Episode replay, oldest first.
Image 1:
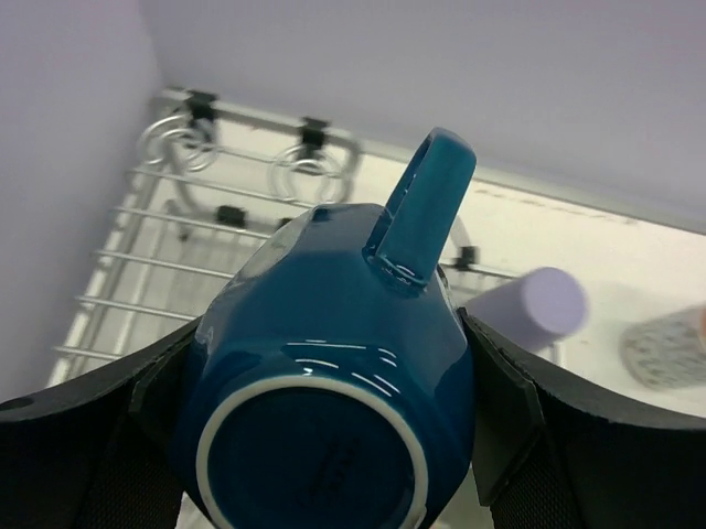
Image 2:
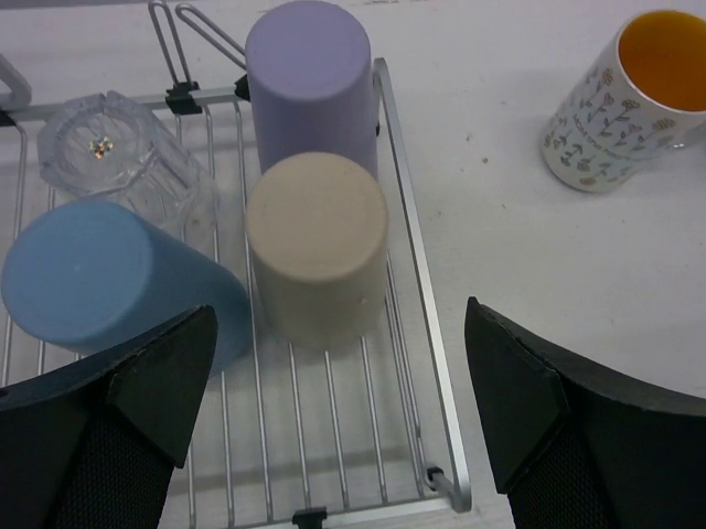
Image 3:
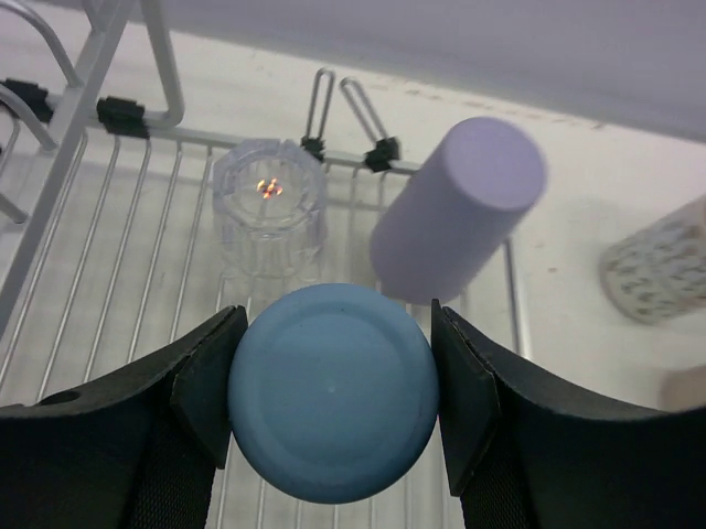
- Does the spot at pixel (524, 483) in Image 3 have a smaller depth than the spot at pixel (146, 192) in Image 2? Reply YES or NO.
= YES
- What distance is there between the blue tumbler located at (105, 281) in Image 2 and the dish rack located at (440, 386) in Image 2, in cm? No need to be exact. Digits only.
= 17
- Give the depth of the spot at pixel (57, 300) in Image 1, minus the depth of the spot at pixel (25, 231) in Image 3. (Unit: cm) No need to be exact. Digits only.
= 31
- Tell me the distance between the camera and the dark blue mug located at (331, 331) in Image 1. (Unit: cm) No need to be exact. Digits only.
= 8
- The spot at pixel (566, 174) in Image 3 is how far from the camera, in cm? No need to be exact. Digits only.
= 47
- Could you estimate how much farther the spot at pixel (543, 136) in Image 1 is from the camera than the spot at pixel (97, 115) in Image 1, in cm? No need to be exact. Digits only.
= 11
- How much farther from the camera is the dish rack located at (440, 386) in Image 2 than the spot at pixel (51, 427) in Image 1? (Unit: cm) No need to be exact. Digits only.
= 17
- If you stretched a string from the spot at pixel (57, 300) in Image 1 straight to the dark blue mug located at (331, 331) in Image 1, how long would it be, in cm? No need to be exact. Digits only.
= 48
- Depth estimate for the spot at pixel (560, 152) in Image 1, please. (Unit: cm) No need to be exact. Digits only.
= 59
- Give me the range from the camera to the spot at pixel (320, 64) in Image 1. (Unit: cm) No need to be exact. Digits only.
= 52
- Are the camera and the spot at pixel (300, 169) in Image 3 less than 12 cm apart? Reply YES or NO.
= NO
